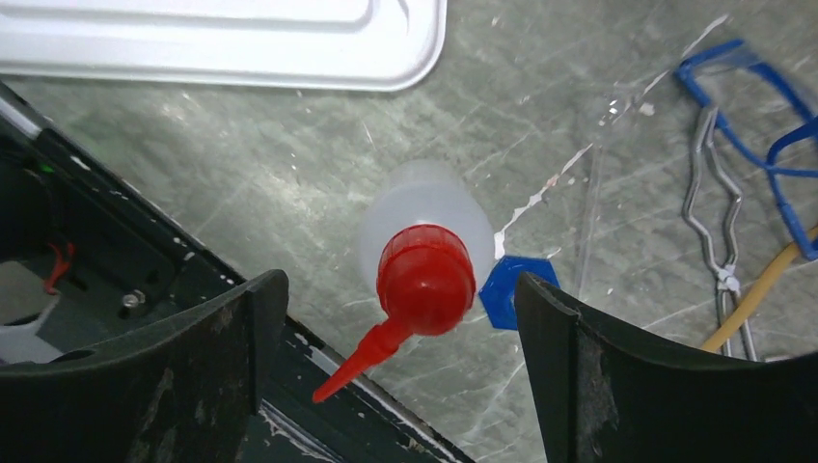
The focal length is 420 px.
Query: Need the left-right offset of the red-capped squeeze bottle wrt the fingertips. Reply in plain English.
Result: 0.3 inches right to line up with the red-capped squeeze bottle.
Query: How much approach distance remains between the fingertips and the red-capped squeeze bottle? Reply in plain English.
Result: I'd say 0.4 inches.
